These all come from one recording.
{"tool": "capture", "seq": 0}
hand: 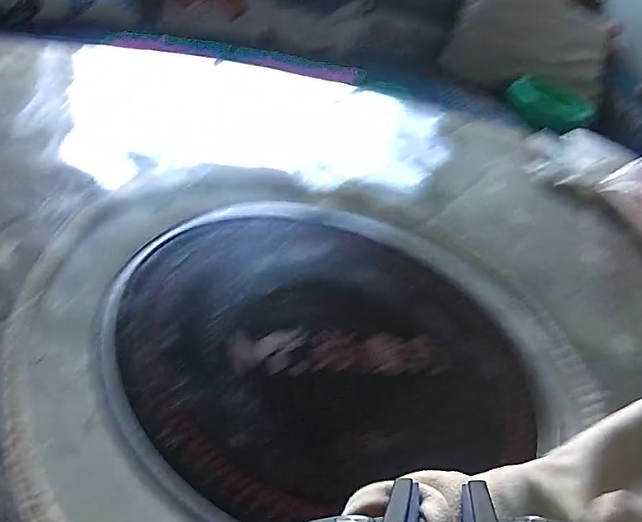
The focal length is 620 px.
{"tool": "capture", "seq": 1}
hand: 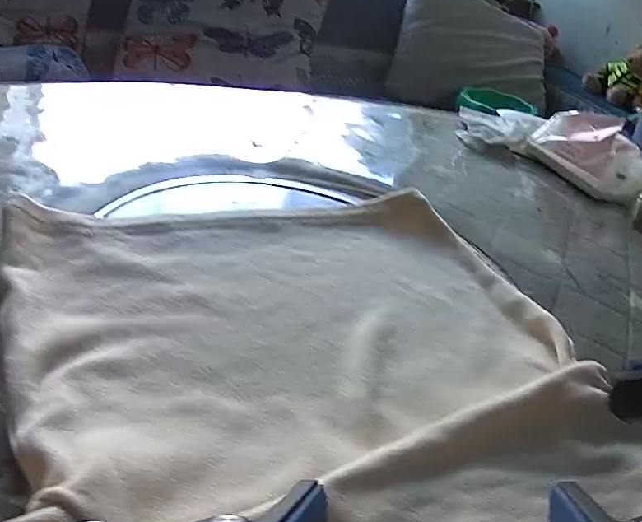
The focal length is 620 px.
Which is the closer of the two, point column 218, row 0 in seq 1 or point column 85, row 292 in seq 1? point column 85, row 292 in seq 1
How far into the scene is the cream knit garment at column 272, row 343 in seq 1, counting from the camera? 11.2 inches
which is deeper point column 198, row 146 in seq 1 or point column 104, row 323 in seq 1 point column 198, row 146 in seq 1
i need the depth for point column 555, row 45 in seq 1 94.5 inches
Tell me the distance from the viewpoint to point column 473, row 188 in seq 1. 20.5 inches
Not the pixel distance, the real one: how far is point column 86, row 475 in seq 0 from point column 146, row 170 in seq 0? 8.5 inches
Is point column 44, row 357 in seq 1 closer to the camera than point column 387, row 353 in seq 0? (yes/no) yes
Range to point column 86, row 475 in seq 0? 8.2 inches
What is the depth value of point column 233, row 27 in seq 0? 65.0 inches
